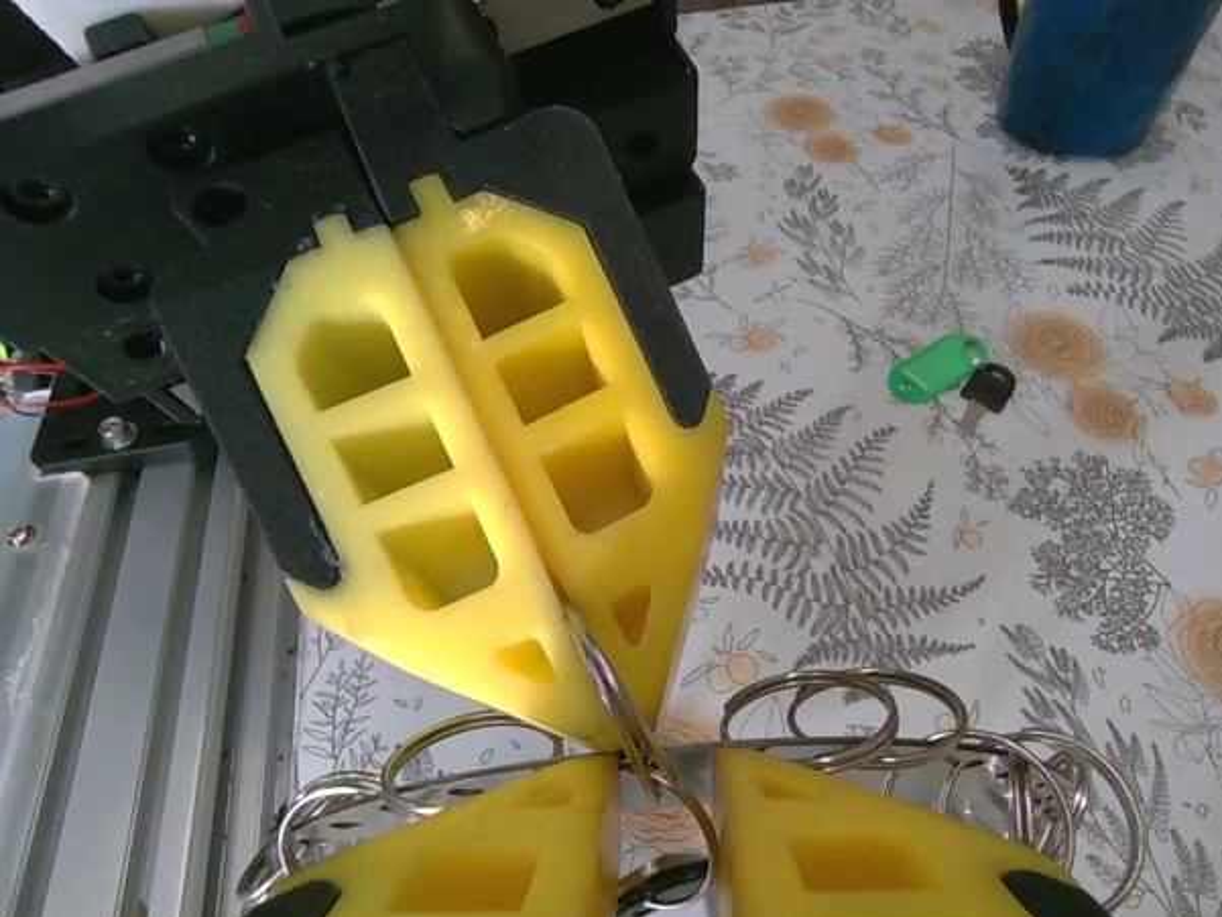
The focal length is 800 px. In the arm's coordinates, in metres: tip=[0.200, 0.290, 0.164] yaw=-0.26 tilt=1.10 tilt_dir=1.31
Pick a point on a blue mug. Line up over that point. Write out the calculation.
Blue mug: at (1109, 70)
Spot straight below the gripper: (666, 789)
Error right in the picture ≈ 0.225 m
Error up in the picture ≈ 0.366 m
Picture right, in the arm's axes = (cos(yaw), sin(yaw)) = (cos(-0.26), sin(-0.26)) = (0.966, -0.257)
Picture up, in the arm's axes = (-sin(yaw), cos(yaw)) = (0.257, 0.966)
Move = error right * picture right + error up * picture up = 0.225 * (0.966, -0.257) + 0.366 * (0.257, 0.966) = (0.311, 0.296) m
Target = tip + move = (0.200, 0.290) + (0.311, 0.296) = (0.511, 0.586) m
Distance to move = sqrt(0.311^2 + 0.296^2) = 0.429 m
Lined up before moving (within 0.02 m)? 0.429 >= 0.02, so no
